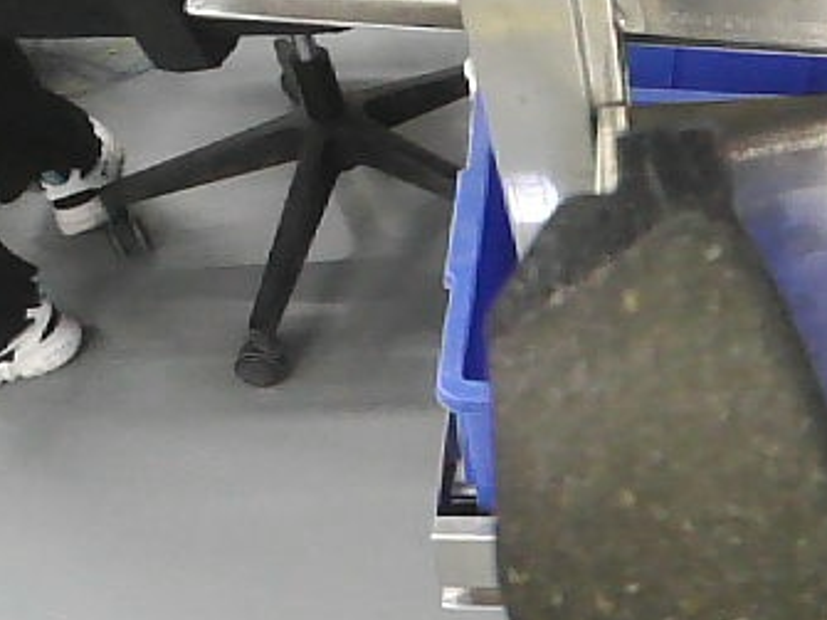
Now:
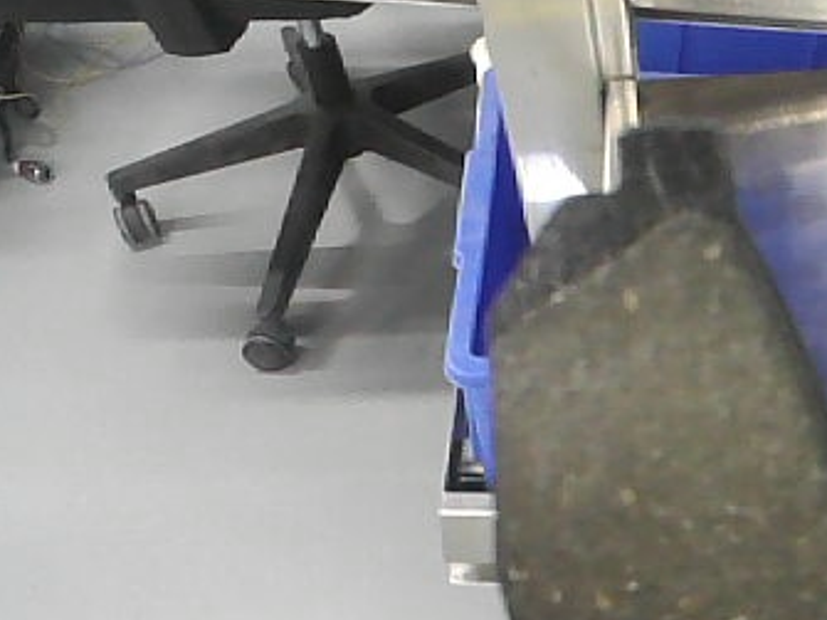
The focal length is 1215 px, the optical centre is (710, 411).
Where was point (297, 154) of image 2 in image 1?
[291, 167]
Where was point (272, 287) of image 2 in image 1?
[265, 301]
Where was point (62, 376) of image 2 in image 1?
[53, 393]
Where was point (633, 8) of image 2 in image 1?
[623, 33]
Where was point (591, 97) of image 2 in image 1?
[581, 123]
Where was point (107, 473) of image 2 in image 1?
[98, 491]
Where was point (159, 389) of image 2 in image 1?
[150, 405]
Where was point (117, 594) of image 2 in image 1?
[107, 614]
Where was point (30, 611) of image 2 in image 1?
out of view
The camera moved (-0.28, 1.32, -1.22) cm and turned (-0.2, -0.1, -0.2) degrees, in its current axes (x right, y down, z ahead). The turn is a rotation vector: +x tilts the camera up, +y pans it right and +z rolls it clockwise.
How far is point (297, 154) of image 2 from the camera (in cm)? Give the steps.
Same point in image 1: (291, 167)
Lens distortion: small
Without the rotation = (291, 167) rotated by (0.2, 0.1, 0.2) degrees = (294, 161)
Disparity in y = 161 - 154 = 7 px, too small to triangulate
Depth by eye: about 179.5 cm
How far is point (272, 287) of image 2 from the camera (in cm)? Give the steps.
Same point in image 1: (265, 301)
Lens distortion: small
Without the rotation = (265, 301) rotated by (0.2, 0.1, 0.2) degrees = (268, 295)
Disparity in y = 295 - 287 = 8 px, too small to triangulate
Depth by eye: about 149.4 cm
